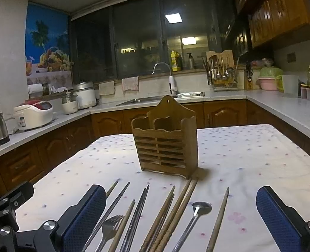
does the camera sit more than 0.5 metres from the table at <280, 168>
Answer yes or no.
no
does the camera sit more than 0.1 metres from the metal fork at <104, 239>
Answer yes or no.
yes
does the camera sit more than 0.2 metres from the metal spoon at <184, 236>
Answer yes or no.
yes
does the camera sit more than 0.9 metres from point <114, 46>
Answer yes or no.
yes
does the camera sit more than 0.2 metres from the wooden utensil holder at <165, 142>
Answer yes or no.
yes
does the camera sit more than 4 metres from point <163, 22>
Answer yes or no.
no
